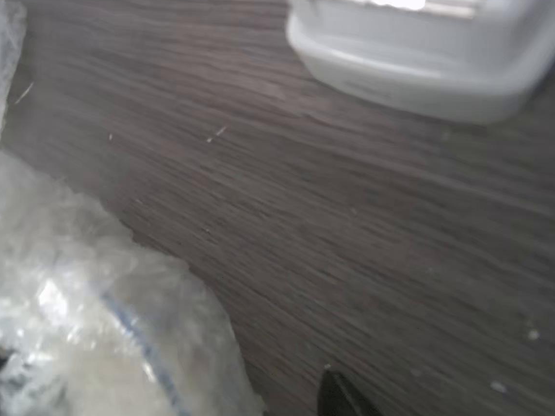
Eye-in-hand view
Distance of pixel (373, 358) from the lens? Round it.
~0.10m.
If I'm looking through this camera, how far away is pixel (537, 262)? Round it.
~0.09m.
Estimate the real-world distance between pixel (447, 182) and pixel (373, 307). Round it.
~0.04m.
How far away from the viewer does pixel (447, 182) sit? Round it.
~0.09m.
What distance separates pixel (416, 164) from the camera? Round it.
~0.09m.
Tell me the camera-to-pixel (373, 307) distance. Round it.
~0.10m.
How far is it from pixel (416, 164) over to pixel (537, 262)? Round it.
~0.03m.
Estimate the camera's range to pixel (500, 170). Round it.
~0.09m.
